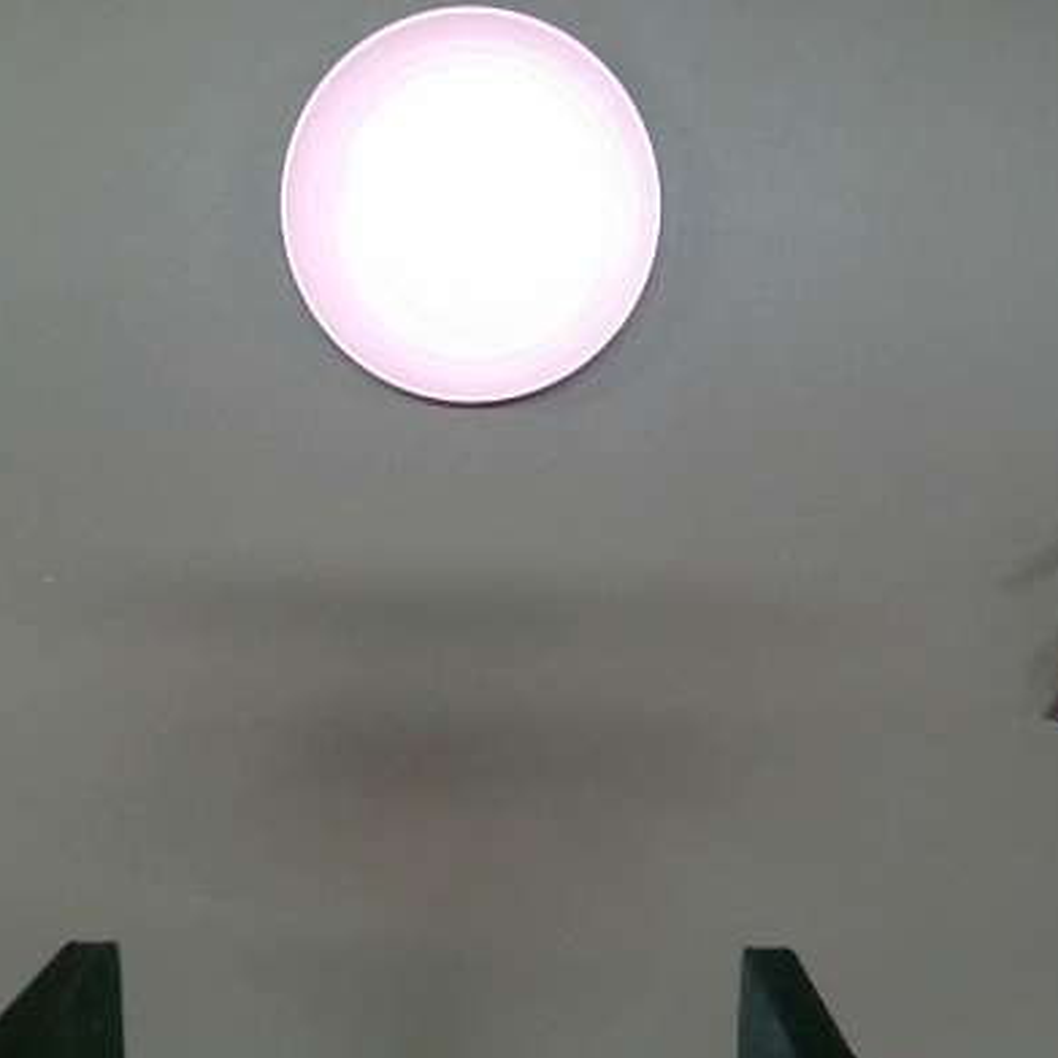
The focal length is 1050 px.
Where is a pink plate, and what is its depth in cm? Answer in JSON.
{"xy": [472, 188], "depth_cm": 55.4}
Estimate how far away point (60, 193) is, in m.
0.57
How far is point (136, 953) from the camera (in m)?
0.66
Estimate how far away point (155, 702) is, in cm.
62.4
